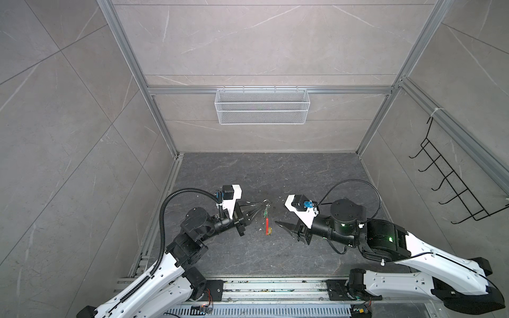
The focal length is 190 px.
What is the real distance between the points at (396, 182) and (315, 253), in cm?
55.8
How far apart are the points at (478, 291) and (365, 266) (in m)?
0.450
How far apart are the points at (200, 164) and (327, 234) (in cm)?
89.1
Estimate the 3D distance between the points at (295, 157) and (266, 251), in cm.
60.6
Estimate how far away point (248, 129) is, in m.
1.142
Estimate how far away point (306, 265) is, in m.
0.813
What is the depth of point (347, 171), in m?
1.145
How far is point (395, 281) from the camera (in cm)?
56.5
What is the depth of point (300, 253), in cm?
84.7
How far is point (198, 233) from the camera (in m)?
0.499
